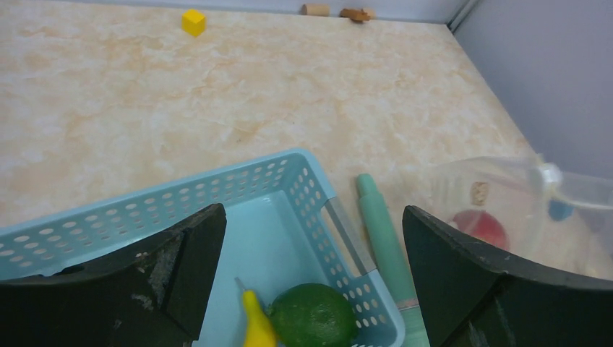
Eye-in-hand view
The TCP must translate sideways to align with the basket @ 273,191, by 0.047 m to the left.
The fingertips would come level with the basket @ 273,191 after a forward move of 0.152 m.
